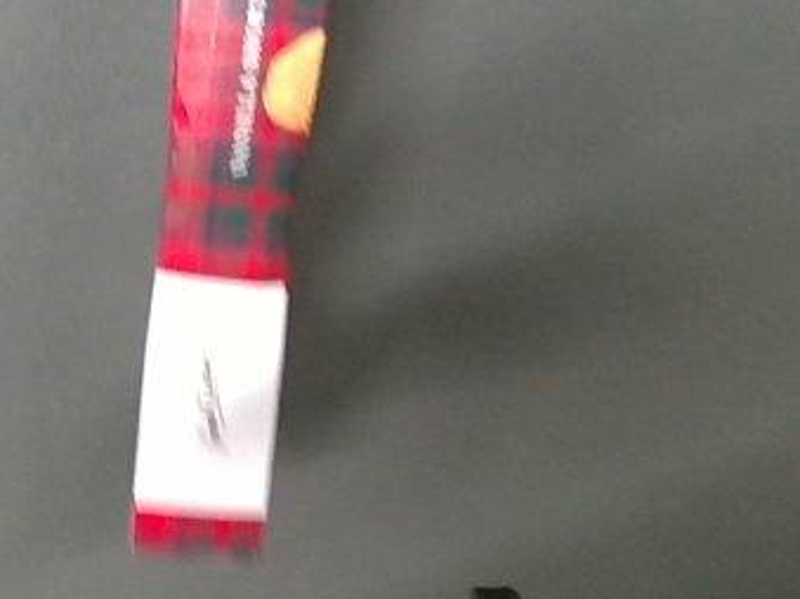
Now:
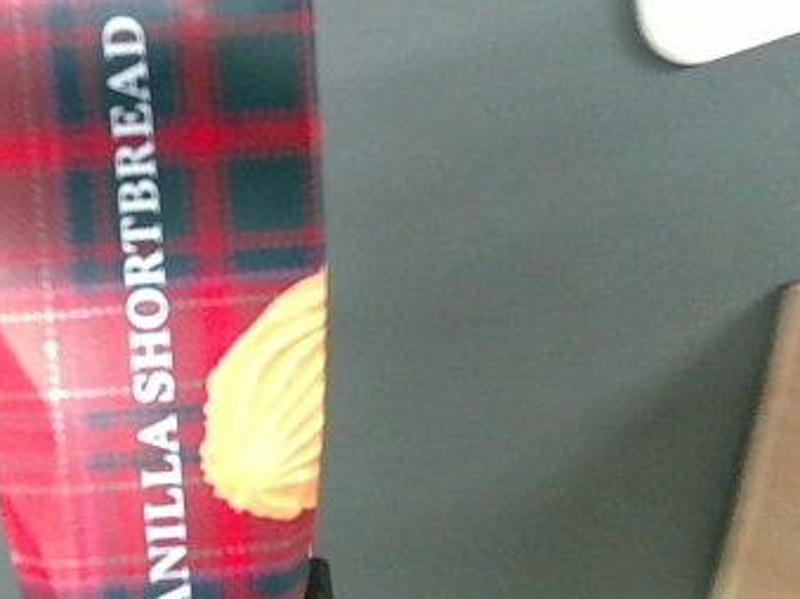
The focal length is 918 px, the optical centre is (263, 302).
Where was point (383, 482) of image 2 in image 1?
[722, 505]
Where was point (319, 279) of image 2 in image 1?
moved
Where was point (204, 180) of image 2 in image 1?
moved
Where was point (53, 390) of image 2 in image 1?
moved
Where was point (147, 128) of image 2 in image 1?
moved
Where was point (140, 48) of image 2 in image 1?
moved
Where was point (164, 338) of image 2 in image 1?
moved
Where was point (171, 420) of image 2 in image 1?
moved
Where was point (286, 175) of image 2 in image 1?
moved
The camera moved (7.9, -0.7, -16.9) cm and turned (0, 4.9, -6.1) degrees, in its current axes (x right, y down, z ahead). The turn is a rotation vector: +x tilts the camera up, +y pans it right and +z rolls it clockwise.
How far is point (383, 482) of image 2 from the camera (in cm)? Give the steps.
Match in image 1: (722, 505)
Lens distortion: small
Corrected for the turn = (722, 505) rotated by (0, -4.9, 6.1) degrees = (605, 539)
Shift in x = 605 − 383 = 222 px
Pixels from centre = 605 − 263 = 342 px
Depth = (focal length × move right − pixels from centre × move ahead) / shift = (918 × 7.9 − 342 × (-16.9)) / 222 = (7252.2 − (-5779.8)) / 222 = 13032 / 222 = 58.7 cm
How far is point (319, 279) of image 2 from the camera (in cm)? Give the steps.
Match in image 1: it moved, so can't triangulate
Depth by eye ≈ 9.8 cm
